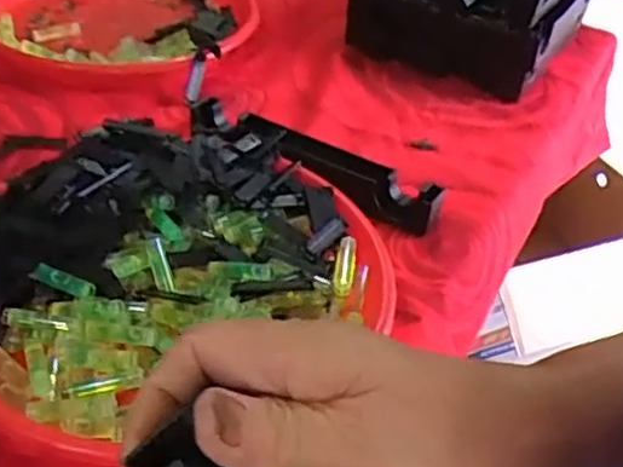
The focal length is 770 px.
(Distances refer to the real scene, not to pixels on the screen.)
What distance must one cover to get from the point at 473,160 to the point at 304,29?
0.254 meters

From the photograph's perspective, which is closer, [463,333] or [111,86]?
[463,333]

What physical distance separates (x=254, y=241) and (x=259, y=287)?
38 millimetres

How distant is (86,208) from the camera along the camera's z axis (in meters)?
0.439

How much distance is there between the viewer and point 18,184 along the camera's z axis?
17.86 inches

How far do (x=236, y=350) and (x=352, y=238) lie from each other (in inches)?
8.90

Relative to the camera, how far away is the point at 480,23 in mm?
683

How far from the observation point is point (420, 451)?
0.753 feet

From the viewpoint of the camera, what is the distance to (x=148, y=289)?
0.440m

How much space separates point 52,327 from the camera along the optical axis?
0.413m

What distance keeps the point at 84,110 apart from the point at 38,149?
9.8 centimetres

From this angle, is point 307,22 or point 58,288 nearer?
point 58,288

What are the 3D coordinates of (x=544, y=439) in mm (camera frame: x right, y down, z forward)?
(72, 64, 240)

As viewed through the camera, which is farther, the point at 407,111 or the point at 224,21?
the point at 224,21

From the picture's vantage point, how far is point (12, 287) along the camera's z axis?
428 millimetres

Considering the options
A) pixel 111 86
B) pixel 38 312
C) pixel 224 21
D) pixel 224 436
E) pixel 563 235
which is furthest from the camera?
pixel 563 235

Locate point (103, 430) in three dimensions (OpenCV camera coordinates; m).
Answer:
(-0.100, 0.094, 0.369)

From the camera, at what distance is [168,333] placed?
1.360 ft

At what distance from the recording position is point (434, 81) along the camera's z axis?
0.677 meters

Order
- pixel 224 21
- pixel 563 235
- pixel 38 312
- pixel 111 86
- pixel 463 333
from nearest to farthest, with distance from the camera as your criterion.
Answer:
1. pixel 38 312
2. pixel 463 333
3. pixel 111 86
4. pixel 224 21
5. pixel 563 235

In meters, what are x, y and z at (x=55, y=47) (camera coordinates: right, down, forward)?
(-0.213, -0.154, 0.642)

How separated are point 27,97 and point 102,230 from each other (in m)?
0.249

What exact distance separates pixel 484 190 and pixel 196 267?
0.238 m
